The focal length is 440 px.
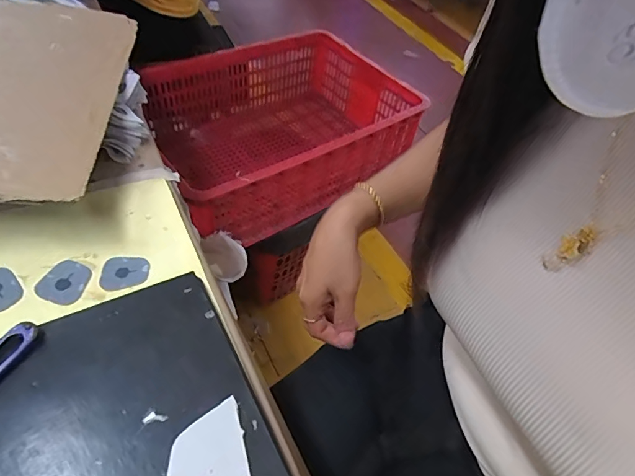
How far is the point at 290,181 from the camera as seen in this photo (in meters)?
0.878

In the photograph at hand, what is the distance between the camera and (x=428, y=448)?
352mm

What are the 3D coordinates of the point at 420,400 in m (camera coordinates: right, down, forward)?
(0.090, 0.143, 0.388)

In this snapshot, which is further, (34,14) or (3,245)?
(34,14)

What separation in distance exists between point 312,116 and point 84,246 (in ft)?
2.914

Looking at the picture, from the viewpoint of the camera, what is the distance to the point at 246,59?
3.571 ft

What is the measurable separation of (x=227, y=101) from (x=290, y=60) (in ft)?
0.672

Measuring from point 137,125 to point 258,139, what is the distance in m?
0.702

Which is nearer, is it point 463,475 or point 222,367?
point 222,367

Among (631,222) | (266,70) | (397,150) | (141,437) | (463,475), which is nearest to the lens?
(631,222)

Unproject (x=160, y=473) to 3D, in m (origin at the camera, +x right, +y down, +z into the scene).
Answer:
(-0.093, 0.139, 0.260)

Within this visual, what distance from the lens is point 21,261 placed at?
0.362 metres

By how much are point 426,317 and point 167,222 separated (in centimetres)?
26.7

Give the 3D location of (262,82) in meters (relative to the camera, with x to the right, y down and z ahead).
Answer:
(-0.143, -0.405, 1.151)

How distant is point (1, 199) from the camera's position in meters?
0.332

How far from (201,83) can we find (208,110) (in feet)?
0.241

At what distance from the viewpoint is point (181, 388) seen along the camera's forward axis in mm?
296

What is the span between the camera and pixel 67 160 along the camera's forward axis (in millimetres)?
359

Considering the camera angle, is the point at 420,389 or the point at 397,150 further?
the point at 397,150

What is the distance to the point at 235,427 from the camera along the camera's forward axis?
0.917ft

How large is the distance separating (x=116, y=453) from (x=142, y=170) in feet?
0.924

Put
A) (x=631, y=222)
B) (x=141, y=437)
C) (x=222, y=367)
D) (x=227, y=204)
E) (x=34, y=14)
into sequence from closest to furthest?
(x=631, y=222)
(x=141, y=437)
(x=222, y=367)
(x=34, y=14)
(x=227, y=204)

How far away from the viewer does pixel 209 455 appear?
268 millimetres
